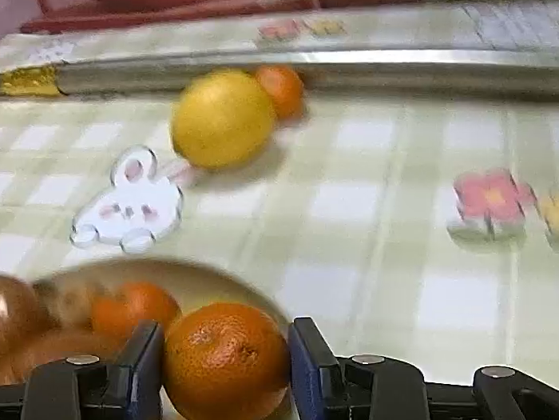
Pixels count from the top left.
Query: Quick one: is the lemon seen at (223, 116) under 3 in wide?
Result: Yes.
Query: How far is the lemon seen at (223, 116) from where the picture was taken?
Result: ~342 mm.
